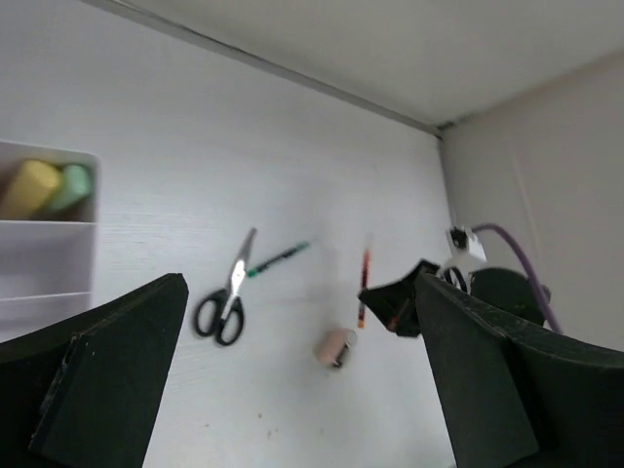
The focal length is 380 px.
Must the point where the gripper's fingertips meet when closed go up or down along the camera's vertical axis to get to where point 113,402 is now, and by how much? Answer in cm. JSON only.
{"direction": "down", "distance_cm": 2.5}

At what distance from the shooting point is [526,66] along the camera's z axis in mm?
700

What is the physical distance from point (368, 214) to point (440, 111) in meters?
0.35

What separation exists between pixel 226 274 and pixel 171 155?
0.521 ft

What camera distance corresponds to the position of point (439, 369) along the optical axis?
4.86 inches

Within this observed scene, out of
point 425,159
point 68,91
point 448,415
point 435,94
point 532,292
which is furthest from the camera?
point 425,159

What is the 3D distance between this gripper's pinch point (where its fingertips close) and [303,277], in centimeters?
41.3

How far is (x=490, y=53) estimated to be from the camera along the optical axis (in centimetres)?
64.6

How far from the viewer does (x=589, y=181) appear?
2.493 feet

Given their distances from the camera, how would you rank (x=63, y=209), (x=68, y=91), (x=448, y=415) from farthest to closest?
(x=68, y=91)
(x=63, y=209)
(x=448, y=415)

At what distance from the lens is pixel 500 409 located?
0.08 metres

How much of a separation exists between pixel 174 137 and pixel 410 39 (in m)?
0.39

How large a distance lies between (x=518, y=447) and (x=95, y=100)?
476 millimetres

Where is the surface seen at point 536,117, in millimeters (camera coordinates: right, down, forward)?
(493, -271, 839)

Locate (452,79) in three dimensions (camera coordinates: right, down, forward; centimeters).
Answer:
(26.3, -30.5, 72.3)

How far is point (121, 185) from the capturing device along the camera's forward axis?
0.41 metres

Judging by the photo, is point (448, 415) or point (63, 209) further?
point (63, 209)

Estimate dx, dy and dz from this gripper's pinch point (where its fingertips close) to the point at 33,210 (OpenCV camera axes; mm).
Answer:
(-209, -39, 139)

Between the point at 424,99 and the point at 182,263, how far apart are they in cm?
60.9

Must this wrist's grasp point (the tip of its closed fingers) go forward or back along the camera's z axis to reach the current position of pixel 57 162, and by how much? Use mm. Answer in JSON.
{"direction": "forward", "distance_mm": 122}

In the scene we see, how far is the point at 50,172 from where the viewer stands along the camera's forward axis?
0.879 feet

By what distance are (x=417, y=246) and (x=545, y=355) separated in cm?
73.0

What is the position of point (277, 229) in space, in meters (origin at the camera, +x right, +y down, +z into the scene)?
(-0.053, -0.014, 0.544)

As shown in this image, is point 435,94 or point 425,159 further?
point 425,159

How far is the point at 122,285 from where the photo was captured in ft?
1.29

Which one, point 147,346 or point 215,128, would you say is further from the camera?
point 215,128

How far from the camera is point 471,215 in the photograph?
36.90 inches
